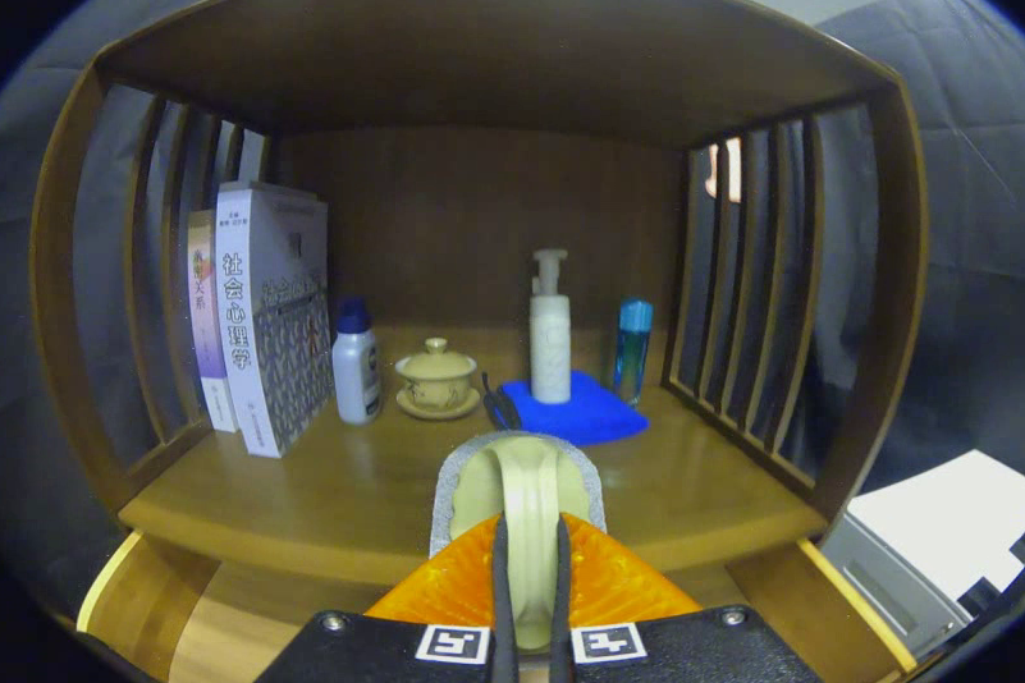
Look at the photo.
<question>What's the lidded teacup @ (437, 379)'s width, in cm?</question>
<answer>It measures about 7.5 centimeters.</answer>
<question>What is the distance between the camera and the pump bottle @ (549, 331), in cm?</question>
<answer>That's 42.7 centimeters.</answer>
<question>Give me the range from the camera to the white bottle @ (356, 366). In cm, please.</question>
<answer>36.1 centimeters or so.</answer>
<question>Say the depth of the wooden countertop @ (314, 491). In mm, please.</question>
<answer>269 millimeters, roughly.</answer>
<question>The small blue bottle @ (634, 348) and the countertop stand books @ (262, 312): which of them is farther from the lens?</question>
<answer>The small blue bottle, I'd say.</answer>
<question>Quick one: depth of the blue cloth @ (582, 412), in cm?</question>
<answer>Maybe 39.9 centimeters.</answer>
